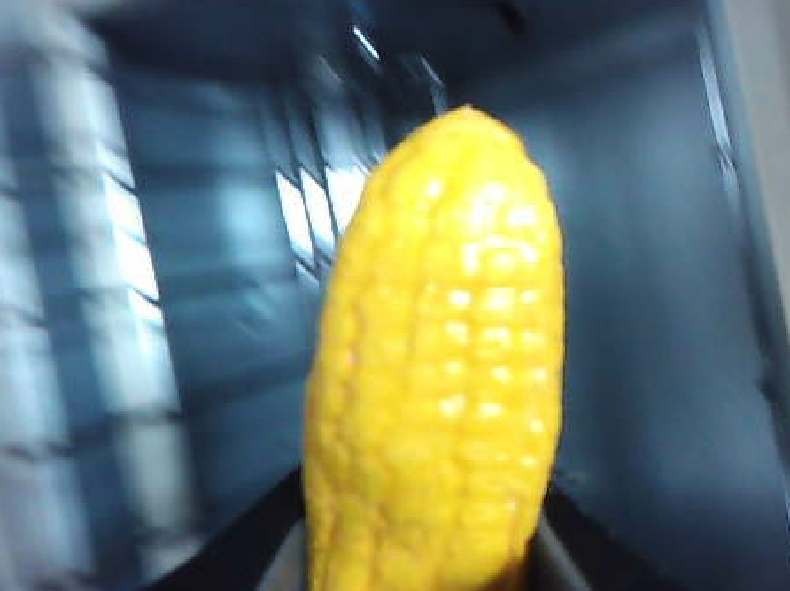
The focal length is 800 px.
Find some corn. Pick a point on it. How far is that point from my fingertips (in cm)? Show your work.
Where the fingertips would meet: at (415, 483), depth ~ 13.4 cm
Corn: at (431, 430), depth ~ 9.6 cm
Forward = object depth - fingertip depth = 9.6 - 13.4 = -3.8 cm
Right of the fingertips ~ 0.2 cm
Down from the fingertips ~ -1.4 cm
Distance = sqrt(forward**2 + right**2 + down**2) = sqrt((-3.8)**2 + 0.2**2 + (-1.4)**2) = 4.1 cm
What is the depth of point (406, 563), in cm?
9.8
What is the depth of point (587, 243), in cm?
30.1
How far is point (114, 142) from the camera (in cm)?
20.8
